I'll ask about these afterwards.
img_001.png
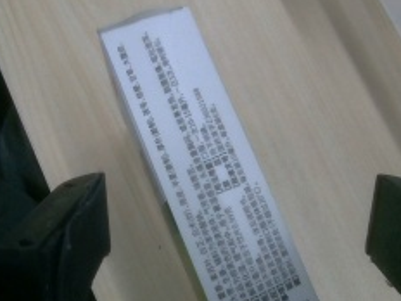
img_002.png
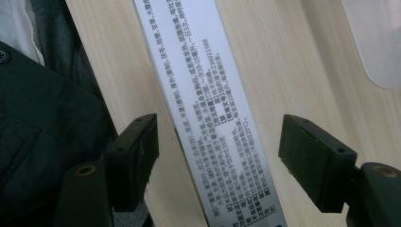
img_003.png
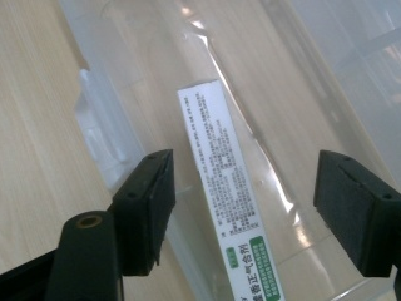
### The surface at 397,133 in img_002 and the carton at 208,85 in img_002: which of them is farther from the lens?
the surface at 397,133 in img_002

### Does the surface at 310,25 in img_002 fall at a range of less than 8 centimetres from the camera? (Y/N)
N

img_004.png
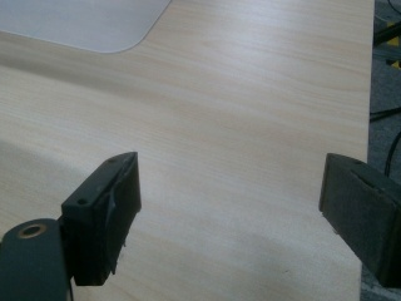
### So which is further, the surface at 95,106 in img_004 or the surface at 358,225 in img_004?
the surface at 95,106 in img_004

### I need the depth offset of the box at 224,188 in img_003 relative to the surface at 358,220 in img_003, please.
8.1 centimetres

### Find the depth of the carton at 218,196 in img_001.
9.7 centimetres

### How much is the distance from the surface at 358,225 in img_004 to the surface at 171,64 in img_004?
17.0 centimetres

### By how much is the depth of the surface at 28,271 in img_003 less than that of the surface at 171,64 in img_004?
14.5 centimetres

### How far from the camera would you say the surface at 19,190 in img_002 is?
21.2 centimetres

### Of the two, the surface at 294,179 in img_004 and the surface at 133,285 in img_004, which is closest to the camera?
the surface at 133,285 in img_004

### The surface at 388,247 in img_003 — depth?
6.8 centimetres

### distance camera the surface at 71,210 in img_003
25.3 centimetres

